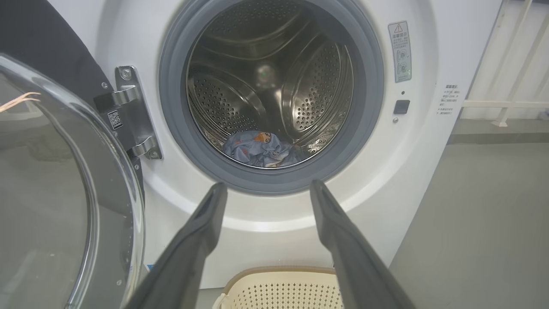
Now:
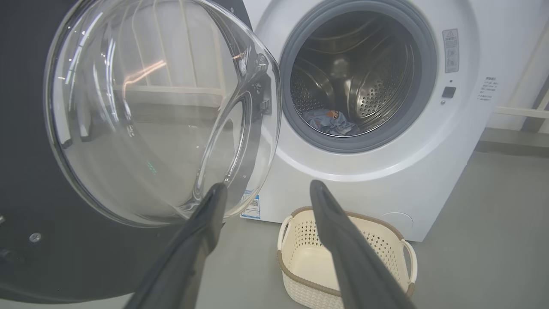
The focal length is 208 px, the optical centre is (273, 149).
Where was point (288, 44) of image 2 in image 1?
[164, 54]
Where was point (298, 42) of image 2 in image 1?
[180, 50]
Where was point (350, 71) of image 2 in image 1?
[278, 80]
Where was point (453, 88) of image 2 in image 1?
[407, 101]
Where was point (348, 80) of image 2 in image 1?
[278, 91]
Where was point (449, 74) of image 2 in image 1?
[401, 84]
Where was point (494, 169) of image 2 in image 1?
hidden
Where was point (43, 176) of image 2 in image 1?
out of view
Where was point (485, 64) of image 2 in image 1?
[444, 68]
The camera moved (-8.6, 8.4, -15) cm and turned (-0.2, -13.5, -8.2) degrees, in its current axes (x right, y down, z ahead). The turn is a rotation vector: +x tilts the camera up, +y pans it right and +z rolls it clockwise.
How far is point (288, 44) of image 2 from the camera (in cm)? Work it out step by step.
In image 1: (164, 54)
Lens distortion: small
With the camera's turn undone = (164, 54) rotated by (0.2, 13.5, 8.2) degrees = (233, 51)
Parallax in x = 233 − 288 = -55 px
Pixels from centre = 233 − 273 = -40 px
Depth = (focal length × move right − pixels from centre × move ahead) / parallax = (208 × (-8.6) − (-40) × (-15)) / (-55) = (-1788.8 − 600) / (-55) = -2388.8 / (-55) = 43.4 cm
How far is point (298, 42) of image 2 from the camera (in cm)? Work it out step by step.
In image 1: (180, 50)
Lens distortion: small
With the camera's turn undone = (180, 50) rotated by (0.2, 13.5, 8.2) degrees = (248, 47)
Parallax in x = 248 − 298 = -50 px
Pixels from centre = 248 − 273 = -25 px
Depth = (focal length × move right − pixels from centre × move ahead) / parallax = (208 × (-8.6) − (-25) × (-15)) / (-50) = (-1788.8 − 375) / (-50) = -2163.8 / (-50) = 43.3 cm
